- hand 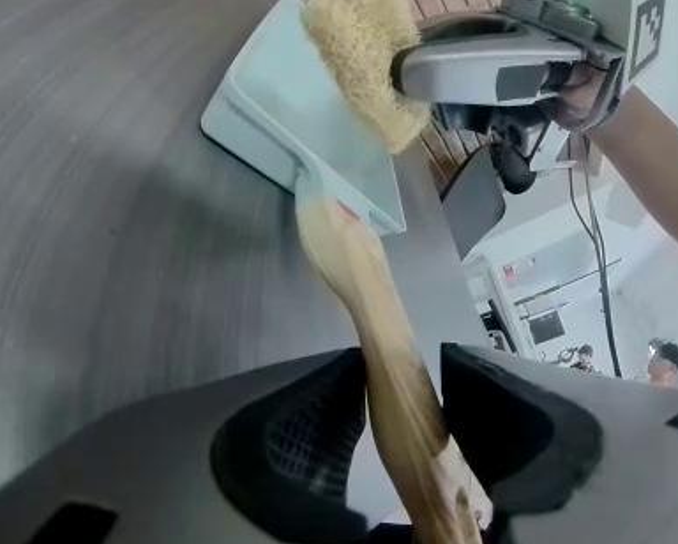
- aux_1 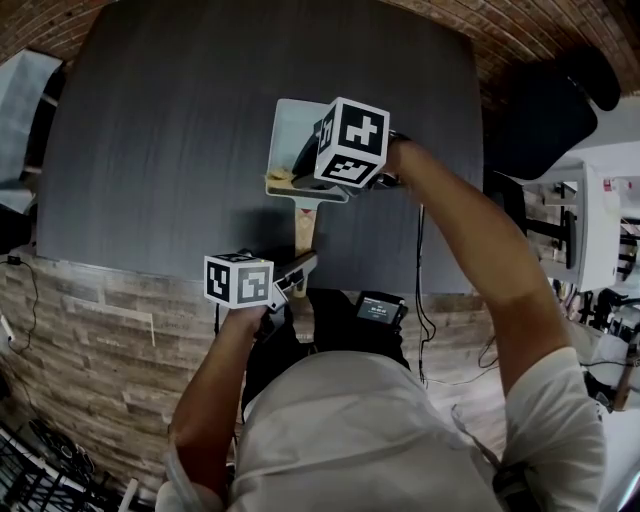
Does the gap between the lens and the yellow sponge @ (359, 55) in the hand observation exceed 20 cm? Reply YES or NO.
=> NO
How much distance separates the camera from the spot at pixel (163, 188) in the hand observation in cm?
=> 9
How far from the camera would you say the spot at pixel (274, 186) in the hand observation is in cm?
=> 15
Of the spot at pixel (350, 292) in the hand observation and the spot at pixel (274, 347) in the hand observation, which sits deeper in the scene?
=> spot at pixel (274, 347) in the hand observation
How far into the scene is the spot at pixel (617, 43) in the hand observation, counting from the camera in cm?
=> 6
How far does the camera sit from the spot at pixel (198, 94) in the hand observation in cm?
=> 11
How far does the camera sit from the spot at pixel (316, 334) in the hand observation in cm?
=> 14
